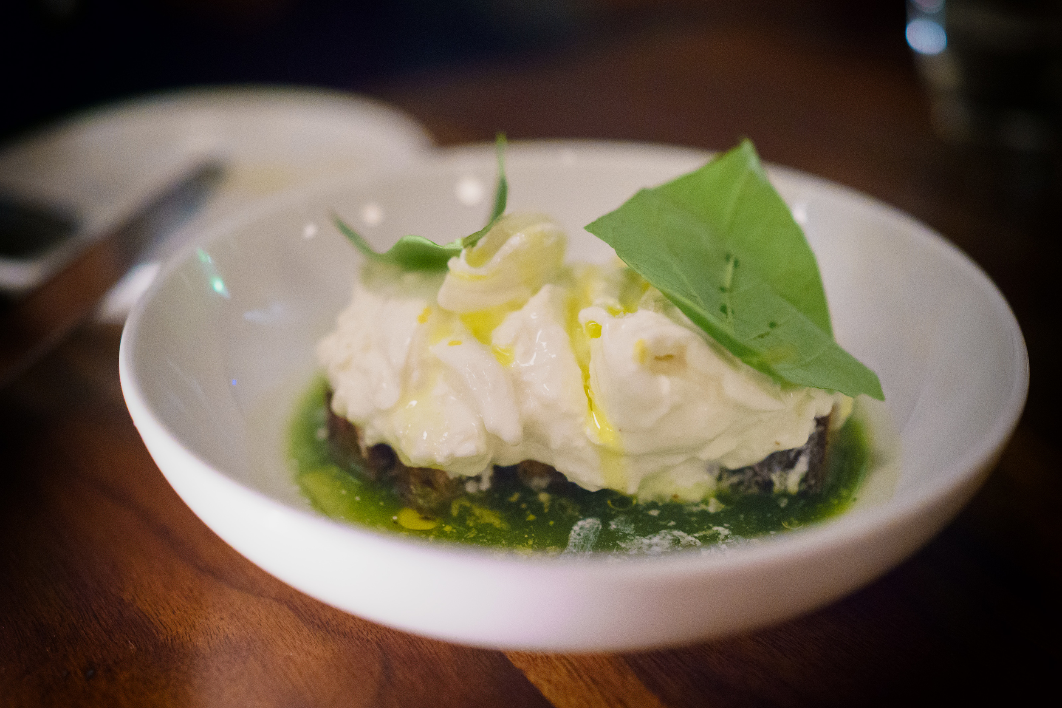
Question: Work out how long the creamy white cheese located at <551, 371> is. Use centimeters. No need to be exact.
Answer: Maybe 11 cm.

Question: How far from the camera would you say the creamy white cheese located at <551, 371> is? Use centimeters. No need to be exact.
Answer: Somewhere near 21 cm.

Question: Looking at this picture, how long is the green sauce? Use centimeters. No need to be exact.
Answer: 12 cm.

